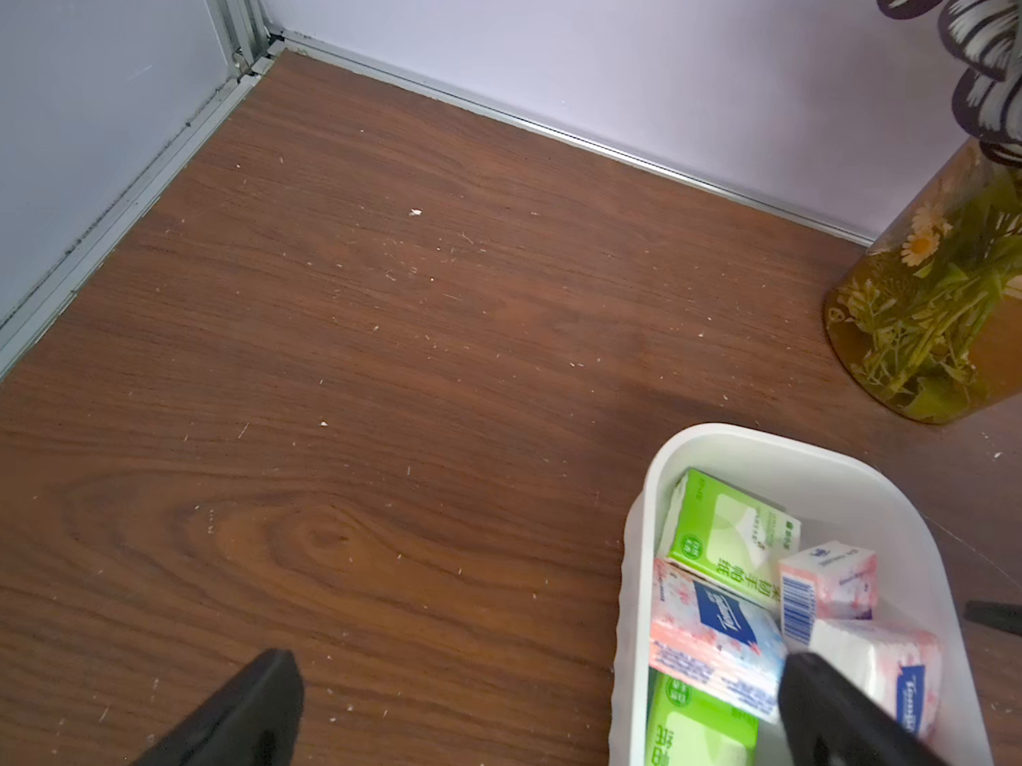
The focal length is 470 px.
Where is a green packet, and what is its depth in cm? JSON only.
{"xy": [727, 535], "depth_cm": 26.3}
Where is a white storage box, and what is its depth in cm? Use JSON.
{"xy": [848, 506], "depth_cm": 26.6}
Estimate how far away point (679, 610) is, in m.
0.224
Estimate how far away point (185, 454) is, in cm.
25.3
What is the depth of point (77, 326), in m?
0.275
